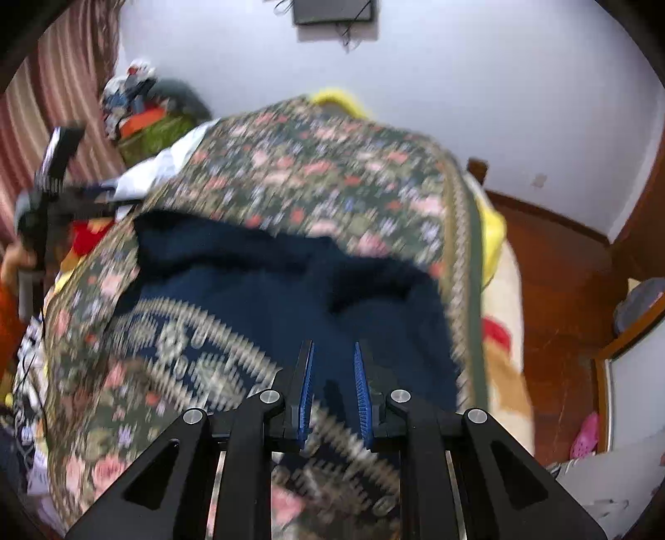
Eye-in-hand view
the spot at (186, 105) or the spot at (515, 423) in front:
The spot at (515, 423).
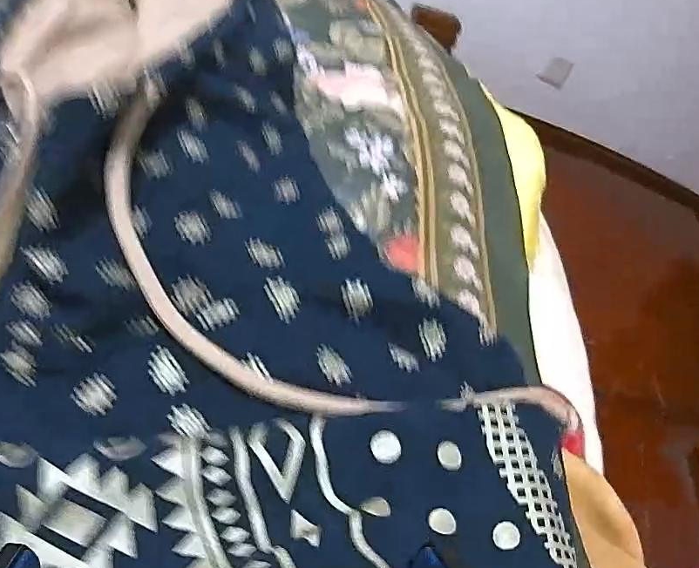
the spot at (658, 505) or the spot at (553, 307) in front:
The spot at (553, 307).
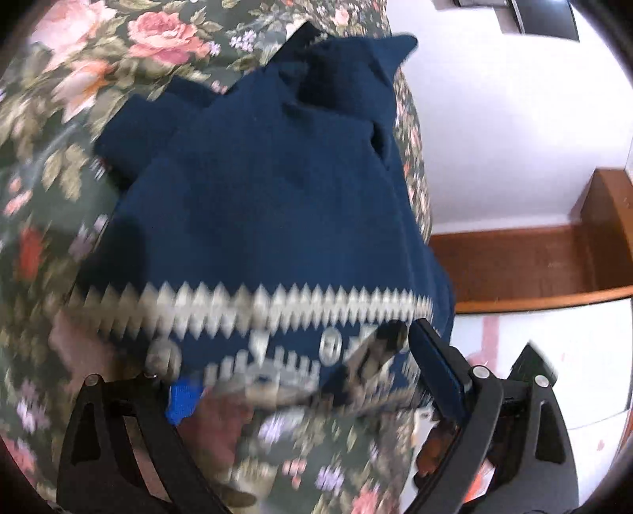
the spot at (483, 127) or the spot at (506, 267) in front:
The spot at (483, 127).
